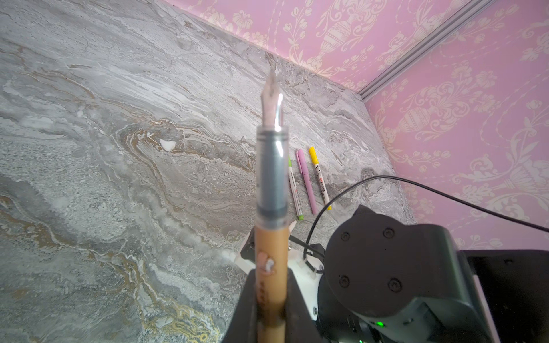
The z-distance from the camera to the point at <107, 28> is 30.6 cm.
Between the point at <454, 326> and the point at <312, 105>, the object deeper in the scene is the point at <312, 105>.
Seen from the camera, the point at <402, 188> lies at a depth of 67.2 cm.
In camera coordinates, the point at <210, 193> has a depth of 29.2 cm.
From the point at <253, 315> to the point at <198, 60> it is 43.1 cm.
